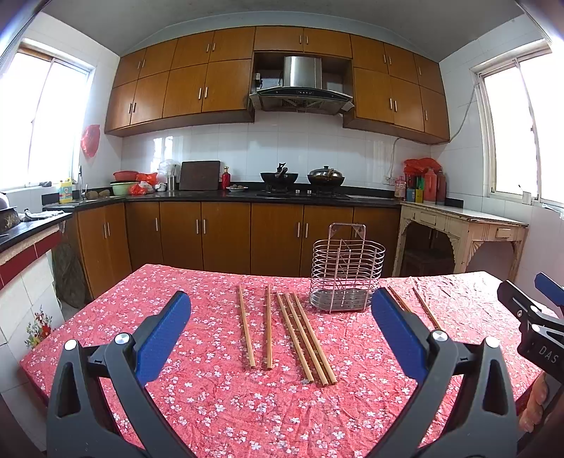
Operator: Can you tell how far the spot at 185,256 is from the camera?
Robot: 1.62 meters
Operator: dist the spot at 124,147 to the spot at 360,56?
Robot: 2.74 meters
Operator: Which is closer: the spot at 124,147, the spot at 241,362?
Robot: the spot at 241,362
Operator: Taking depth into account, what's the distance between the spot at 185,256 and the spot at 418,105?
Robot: 2.54 meters
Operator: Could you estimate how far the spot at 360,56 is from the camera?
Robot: 1.45 meters
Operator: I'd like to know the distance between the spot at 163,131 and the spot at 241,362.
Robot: 2.44 meters
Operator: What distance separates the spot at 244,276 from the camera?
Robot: 0.56 meters
